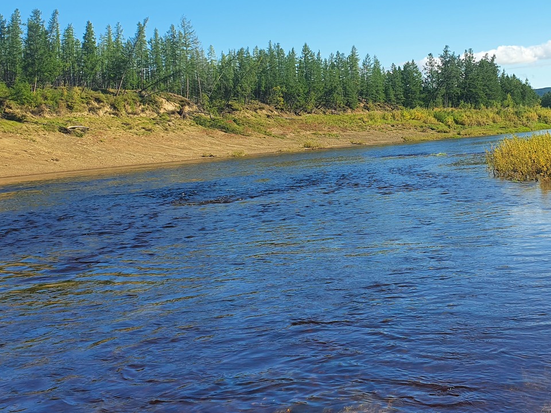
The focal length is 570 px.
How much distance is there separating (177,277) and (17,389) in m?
5.78

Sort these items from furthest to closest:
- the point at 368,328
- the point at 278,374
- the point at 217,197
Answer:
the point at 217,197 > the point at 368,328 > the point at 278,374

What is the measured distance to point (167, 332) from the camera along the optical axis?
9.15 m

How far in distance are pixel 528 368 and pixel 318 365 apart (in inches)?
99.1

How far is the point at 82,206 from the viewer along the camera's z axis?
27320mm

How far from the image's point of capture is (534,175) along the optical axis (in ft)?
93.0

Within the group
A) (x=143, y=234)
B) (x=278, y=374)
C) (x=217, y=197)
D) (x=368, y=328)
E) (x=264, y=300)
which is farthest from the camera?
(x=217, y=197)

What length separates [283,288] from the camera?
1150cm

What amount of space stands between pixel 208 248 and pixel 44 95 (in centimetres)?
7223

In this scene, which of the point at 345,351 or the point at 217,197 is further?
the point at 217,197

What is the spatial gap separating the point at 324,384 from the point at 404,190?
22.0 metres

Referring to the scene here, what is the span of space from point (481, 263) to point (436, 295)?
8.44ft

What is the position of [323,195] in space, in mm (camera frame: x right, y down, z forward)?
(2376, -579, 27917)

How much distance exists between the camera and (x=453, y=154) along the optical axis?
54196 mm

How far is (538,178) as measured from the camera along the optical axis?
89.1 feet

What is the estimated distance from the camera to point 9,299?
1184 centimetres

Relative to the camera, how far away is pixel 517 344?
297 inches

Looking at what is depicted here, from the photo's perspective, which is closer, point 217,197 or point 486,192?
point 486,192

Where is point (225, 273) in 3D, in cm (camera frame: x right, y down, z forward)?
(-110, 147, 1317)

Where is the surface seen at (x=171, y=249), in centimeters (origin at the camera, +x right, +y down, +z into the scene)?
(-288, 117, 1639)

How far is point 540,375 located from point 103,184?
3641 cm

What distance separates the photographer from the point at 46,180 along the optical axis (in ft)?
144
